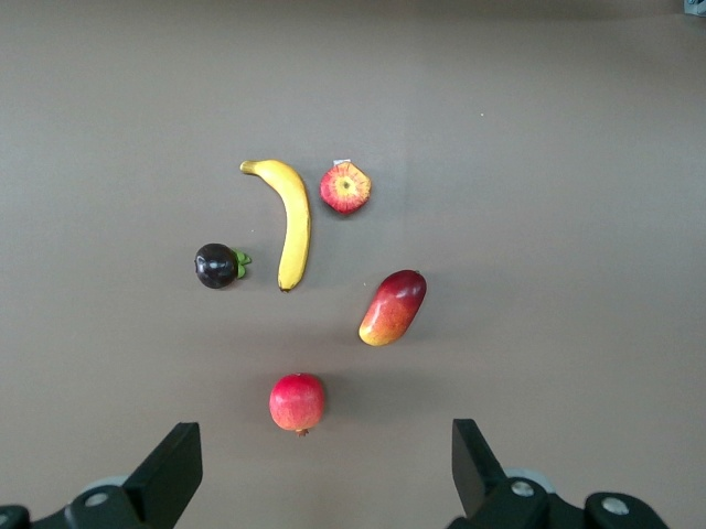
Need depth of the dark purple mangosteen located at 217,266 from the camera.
approximately 573 millimeters
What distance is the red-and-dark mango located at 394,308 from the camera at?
approximately 579 millimeters
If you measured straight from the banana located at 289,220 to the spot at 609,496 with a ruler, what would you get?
approximately 529 millimeters
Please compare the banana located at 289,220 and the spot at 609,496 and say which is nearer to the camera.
the spot at 609,496
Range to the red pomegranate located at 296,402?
approximately 578 millimeters
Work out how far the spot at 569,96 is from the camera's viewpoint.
approximately 611 millimeters
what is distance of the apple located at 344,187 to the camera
approximately 564 millimeters
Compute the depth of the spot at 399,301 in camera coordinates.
approximately 579 millimeters
